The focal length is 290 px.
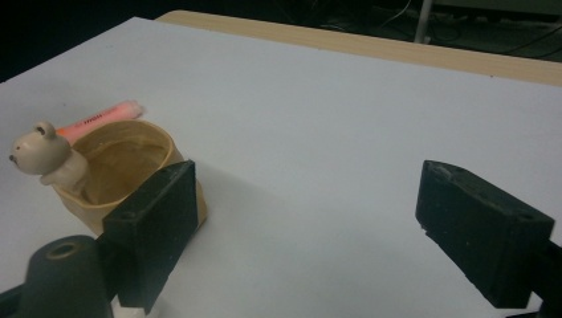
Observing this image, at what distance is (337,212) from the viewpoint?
0.216 meters

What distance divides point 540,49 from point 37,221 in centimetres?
199.8

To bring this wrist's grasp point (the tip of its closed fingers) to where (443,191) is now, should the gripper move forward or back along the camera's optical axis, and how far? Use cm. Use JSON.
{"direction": "back", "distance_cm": 2.9}

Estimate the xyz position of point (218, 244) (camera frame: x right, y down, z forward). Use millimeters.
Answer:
(-45, 63, 210)

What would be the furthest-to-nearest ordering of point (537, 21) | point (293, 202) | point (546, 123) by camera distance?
1. point (537, 21)
2. point (546, 123)
3. point (293, 202)

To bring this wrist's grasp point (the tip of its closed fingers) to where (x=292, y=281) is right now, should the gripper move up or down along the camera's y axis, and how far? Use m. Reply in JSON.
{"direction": "down", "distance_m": 0.073}

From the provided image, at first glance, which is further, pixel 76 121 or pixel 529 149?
pixel 76 121

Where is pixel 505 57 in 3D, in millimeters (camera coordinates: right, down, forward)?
(288, -129, 365)

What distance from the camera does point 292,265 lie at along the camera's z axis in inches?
7.59

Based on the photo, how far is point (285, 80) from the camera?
34.8 cm

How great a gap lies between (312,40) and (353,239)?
1.156 ft

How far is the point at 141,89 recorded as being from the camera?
0.373 meters

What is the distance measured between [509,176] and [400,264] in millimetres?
117

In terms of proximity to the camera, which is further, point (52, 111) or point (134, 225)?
point (52, 111)

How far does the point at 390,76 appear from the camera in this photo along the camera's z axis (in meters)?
0.327

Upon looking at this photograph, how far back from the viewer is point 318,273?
18.7cm

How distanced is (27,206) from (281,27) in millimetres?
434

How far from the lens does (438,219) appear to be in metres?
0.086

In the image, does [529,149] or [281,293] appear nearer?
[281,293]

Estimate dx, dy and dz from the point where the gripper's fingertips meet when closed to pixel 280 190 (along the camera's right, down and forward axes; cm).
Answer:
(-0.9, 2.0, 12.4)

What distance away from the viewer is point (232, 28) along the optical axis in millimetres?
524

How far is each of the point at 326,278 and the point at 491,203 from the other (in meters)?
0.135

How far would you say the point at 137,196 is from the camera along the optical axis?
73 mm

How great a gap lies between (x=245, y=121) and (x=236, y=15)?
1405 millimetres

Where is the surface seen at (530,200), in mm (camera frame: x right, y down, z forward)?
(179, 30, 204)

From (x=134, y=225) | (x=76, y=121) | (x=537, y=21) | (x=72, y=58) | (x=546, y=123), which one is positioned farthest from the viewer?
(x=537, y=21)

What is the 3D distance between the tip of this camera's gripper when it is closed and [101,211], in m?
0.111
